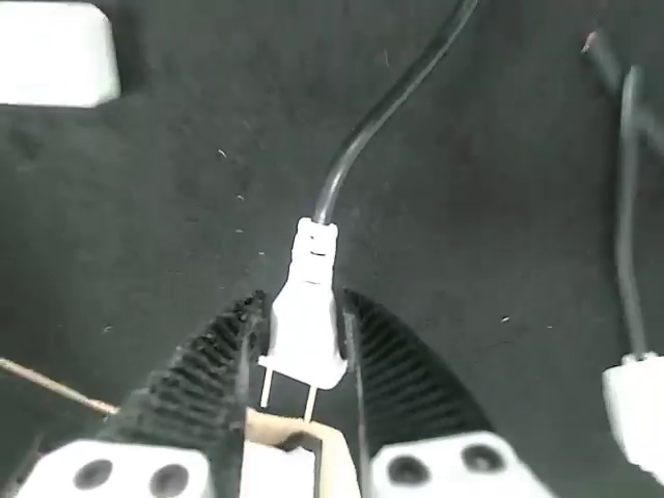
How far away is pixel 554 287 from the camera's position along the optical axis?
20.1cm

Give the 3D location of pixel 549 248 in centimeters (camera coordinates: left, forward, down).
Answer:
(-9.1, 19.3, 0.2)

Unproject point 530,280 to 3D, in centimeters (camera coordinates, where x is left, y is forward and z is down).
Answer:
(-8.7, 20.0, 1.6)

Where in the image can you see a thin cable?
(625, 208)

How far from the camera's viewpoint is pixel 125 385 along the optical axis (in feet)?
0.78

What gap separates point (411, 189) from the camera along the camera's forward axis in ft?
0.60

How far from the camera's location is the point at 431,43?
15.9 centimetres

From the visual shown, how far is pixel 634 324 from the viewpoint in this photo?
203 mm

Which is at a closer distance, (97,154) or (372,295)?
(97,154)

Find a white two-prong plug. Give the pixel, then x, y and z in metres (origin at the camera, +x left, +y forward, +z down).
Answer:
(308,336), at (0.004, 0.121, 0.024)

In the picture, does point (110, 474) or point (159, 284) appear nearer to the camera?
point (110, 474)

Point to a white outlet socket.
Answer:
(52, 54)

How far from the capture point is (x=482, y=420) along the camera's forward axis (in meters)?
0.09

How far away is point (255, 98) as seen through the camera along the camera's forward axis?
0.560 ft

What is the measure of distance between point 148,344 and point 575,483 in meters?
0.24

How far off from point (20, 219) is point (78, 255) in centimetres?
2.7

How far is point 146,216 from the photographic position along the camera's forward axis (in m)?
0.20

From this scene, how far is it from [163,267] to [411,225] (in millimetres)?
108

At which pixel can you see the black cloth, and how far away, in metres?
(157,208), 0.193 metres

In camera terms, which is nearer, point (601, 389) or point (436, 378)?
point (436, 378)

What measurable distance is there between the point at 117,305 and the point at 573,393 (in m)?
0.22
